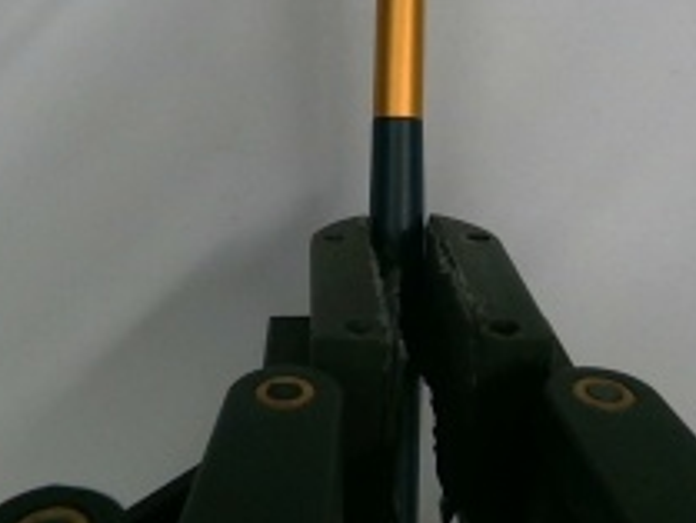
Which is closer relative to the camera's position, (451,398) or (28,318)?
(451,398)

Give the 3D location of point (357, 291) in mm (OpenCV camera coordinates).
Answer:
(1, 3, 83)

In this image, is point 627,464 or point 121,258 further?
point 121,258

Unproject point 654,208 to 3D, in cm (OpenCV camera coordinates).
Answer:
(5.4, -0.9, 12.8)

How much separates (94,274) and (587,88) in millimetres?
94

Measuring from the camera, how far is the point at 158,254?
128 mm

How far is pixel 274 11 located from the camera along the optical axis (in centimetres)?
12.9

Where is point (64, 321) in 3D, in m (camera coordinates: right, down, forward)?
(-0.050, 0.011, 0.128)

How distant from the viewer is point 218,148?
129 millimetres

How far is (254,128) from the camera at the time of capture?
0.422ft

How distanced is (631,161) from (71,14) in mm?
104

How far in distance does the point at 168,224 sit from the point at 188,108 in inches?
0.84

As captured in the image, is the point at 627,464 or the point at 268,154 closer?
the point at 627,464

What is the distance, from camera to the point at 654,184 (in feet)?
0.42

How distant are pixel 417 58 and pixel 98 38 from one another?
0.224 ft

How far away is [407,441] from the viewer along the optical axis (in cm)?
9.4

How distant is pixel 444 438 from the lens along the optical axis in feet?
0.27

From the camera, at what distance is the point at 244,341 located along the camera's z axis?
12.8cm

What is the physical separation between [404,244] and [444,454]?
0.03m

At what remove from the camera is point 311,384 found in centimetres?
7.1

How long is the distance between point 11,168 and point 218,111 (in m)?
0.04
